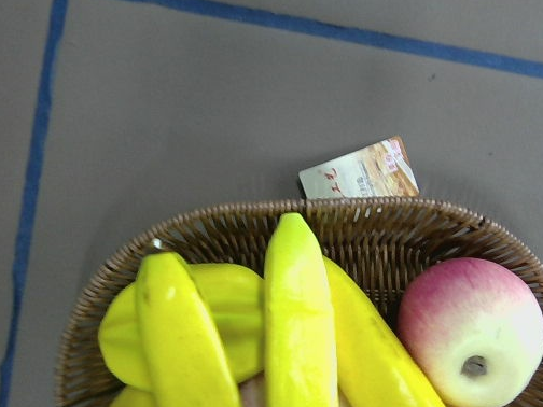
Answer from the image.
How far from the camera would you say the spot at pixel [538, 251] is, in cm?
roughly 33.3 centimeters
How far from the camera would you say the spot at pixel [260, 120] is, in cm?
roughly 32.5 centimeters
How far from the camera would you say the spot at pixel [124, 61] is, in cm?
roughly 32.1 centimeters
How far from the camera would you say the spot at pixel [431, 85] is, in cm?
roughly 32.2 centimeters
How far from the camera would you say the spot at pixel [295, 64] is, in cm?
roughly 32.1 centimeters
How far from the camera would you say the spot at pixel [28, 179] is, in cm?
roughly 32.9 centimeters
